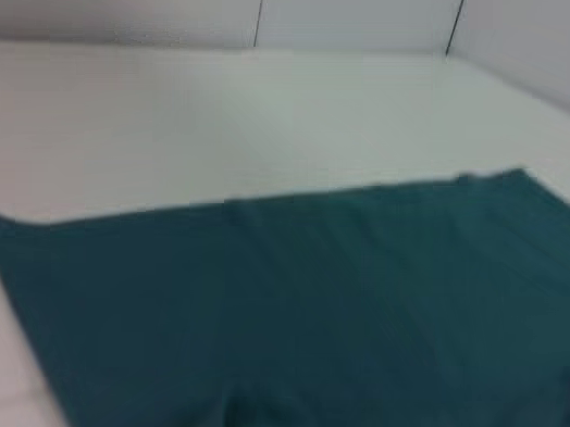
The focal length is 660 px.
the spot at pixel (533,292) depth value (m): 0.499
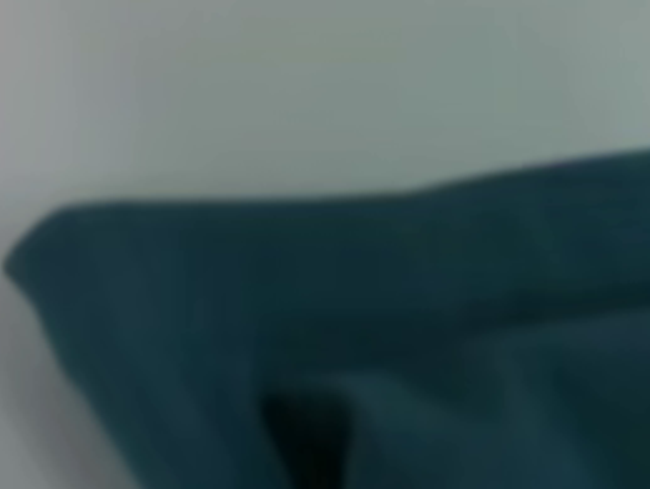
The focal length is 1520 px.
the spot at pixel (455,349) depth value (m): 0.253
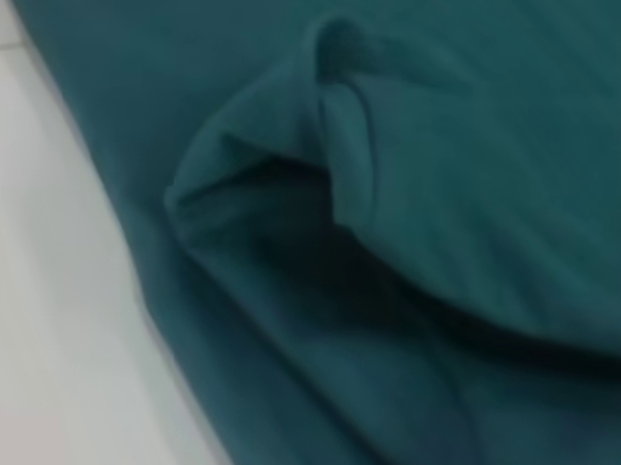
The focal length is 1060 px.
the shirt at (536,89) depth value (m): 0.318
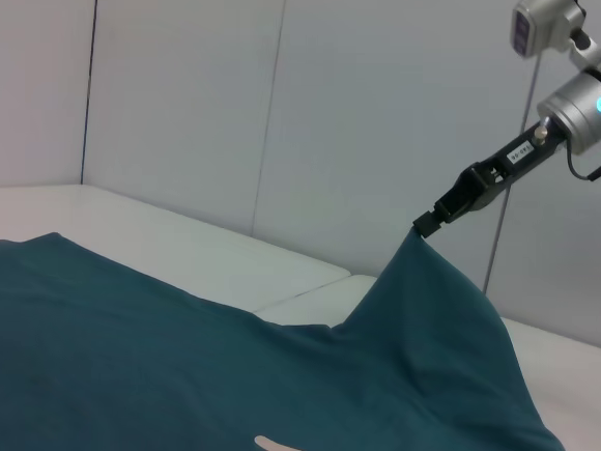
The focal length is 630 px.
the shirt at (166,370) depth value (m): 0.525
